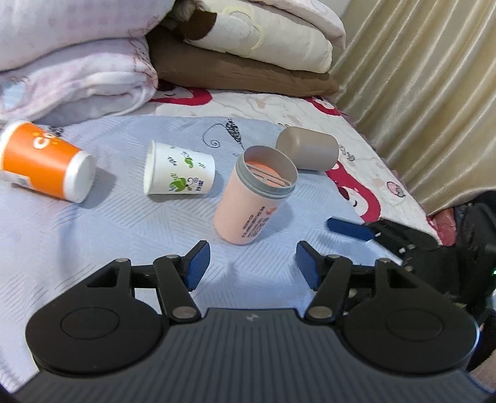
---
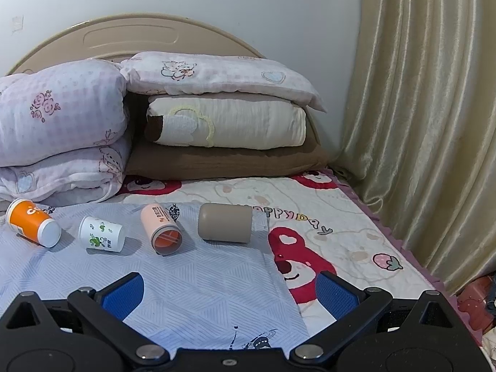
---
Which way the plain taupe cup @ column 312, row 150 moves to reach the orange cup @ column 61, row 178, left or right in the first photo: left.
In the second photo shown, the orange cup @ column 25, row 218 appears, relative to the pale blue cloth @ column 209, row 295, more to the left.
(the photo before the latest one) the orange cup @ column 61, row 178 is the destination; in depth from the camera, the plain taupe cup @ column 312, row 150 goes closer
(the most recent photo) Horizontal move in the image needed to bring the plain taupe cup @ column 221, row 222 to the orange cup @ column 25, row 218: left.
